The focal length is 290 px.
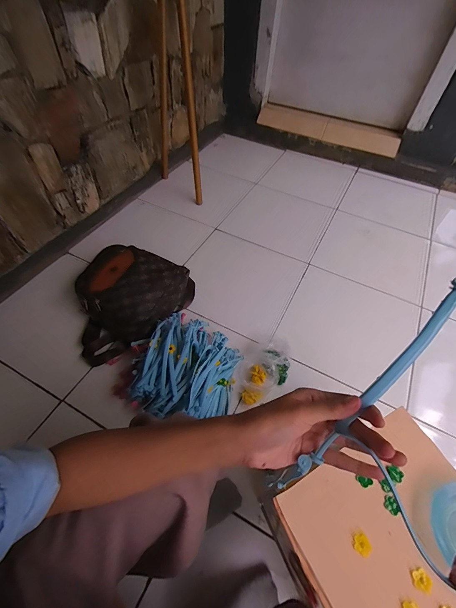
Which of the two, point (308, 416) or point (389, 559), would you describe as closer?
point (308, 416)

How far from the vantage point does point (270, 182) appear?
4.382 feet

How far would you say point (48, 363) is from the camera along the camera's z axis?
0.81m

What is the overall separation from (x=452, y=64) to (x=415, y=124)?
0.689ft

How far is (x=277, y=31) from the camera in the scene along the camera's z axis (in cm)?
126.2

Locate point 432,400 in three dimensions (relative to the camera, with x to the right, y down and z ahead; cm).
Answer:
(74.9, 35.1, 105.1)

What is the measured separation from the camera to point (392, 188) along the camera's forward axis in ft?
4.33

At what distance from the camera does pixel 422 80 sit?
46.26 inches

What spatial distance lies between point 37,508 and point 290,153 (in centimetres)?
165.0

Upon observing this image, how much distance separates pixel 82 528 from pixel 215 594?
1.221ft

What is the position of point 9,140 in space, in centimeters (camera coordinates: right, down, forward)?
(-54.5, -40.9, 71.8)

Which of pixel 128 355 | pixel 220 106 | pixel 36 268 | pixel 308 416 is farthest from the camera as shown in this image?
pixel 220 106

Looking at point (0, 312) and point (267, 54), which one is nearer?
point (0, 312)

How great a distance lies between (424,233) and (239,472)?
1081 millimetres

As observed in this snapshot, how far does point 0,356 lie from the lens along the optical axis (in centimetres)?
79.1

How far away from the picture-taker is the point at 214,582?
0.53 meters

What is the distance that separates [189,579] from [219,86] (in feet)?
5.93

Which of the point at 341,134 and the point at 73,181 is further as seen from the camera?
the point at 341,134

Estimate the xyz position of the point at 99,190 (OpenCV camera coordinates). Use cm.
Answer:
(-45.8, -40.4, 102.6)

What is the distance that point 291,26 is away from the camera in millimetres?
1264

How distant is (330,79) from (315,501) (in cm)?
162.5

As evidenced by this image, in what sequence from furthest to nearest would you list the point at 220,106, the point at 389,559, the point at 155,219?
the point at 220,106 → the point at 155,219 → the point at 389,559

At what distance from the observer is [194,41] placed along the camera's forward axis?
117.7cm
